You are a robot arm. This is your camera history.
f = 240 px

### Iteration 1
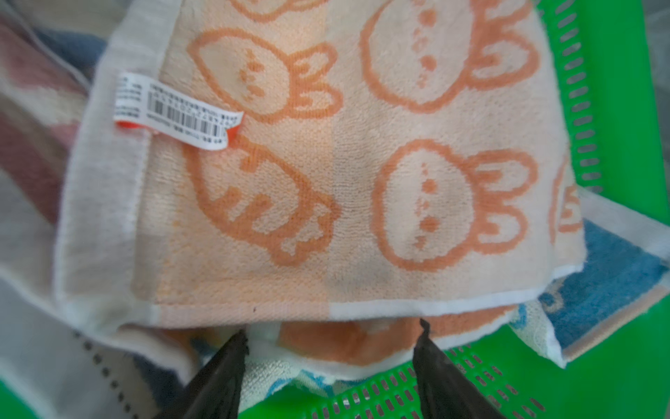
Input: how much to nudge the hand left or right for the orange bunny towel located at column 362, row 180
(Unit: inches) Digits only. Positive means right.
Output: +0.6
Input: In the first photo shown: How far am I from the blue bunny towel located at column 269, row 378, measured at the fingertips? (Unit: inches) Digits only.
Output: 1.6

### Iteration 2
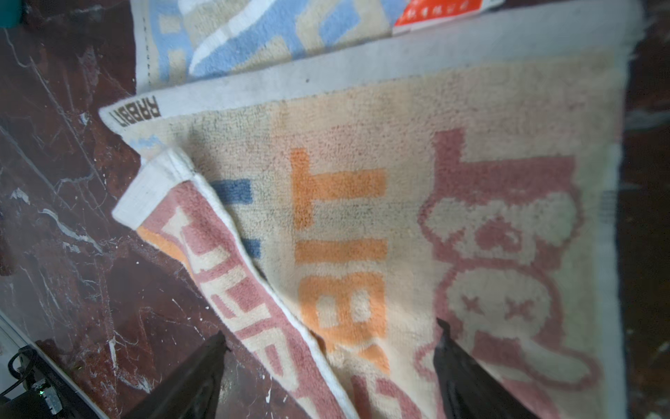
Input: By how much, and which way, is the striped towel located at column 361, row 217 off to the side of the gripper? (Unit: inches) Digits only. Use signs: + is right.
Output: +0.7
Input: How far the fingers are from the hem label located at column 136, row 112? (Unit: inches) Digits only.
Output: 5.8
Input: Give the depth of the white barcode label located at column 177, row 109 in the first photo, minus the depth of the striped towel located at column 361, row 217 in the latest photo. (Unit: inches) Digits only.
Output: -1.0
